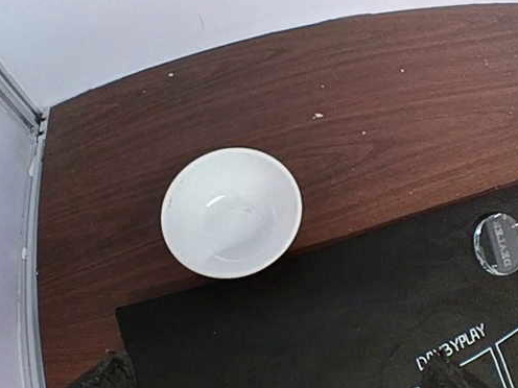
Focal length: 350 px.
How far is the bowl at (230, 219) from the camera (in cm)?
29.2
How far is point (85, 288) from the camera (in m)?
0.317
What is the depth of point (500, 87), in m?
0.393
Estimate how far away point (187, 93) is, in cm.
42.5
